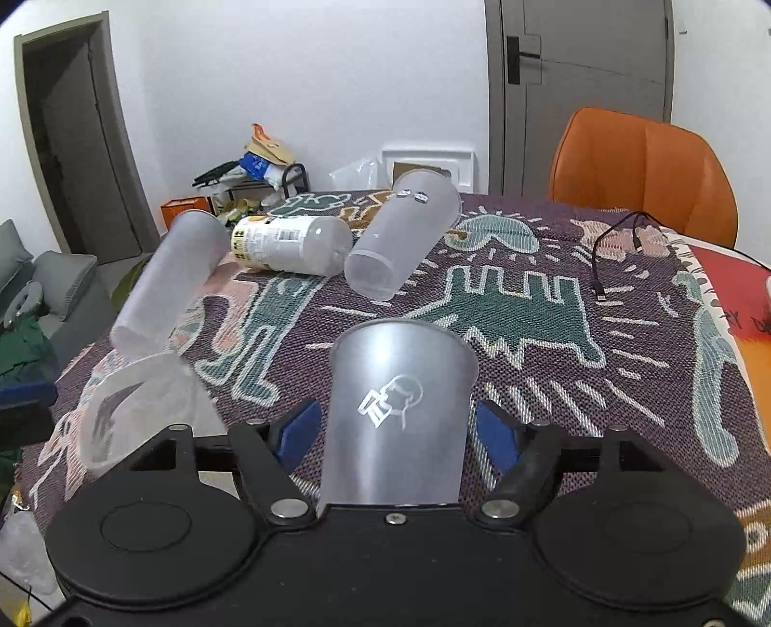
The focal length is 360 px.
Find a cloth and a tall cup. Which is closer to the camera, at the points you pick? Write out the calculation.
Cloth: at (646, 360), depth ≈ 24.0 cm
Tall cup: at (421, 210), depth ≈ 34.4 cm
Depths: 24.0 < 34.4
Answer: cloth
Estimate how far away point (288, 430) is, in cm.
10.0
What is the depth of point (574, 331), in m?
0.275
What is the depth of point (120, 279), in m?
2.103
